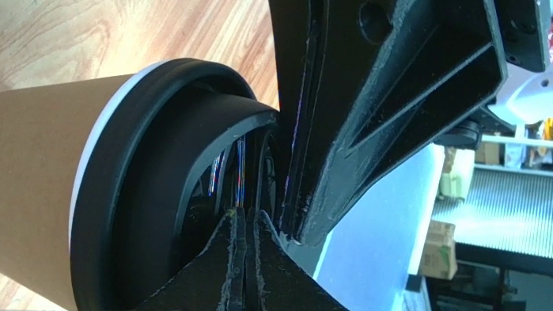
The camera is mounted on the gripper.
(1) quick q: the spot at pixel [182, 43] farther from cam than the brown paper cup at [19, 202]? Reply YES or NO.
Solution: YES.
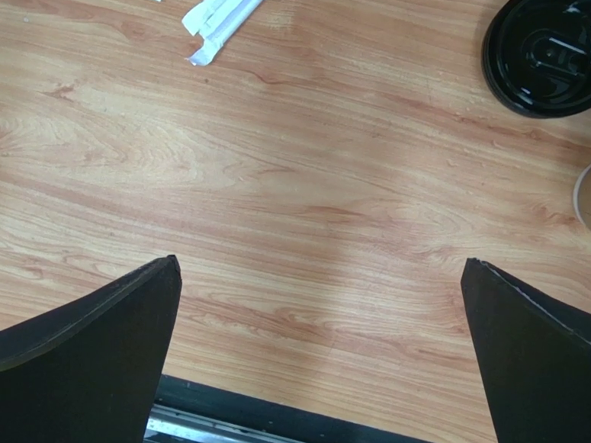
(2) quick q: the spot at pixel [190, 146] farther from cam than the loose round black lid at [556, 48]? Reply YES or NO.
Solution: YES.
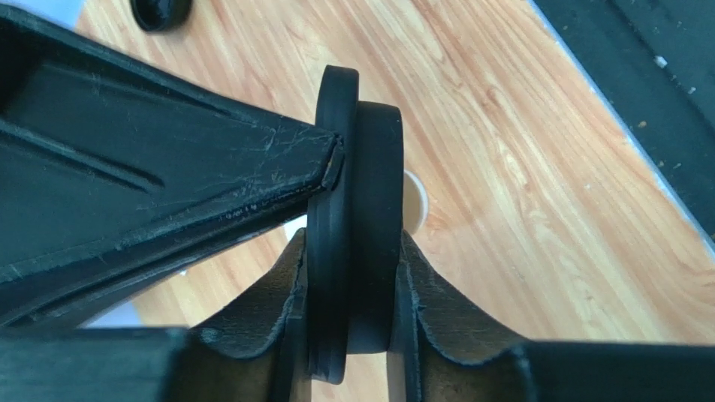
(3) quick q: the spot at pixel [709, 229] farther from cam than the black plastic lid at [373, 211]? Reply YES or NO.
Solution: YES.
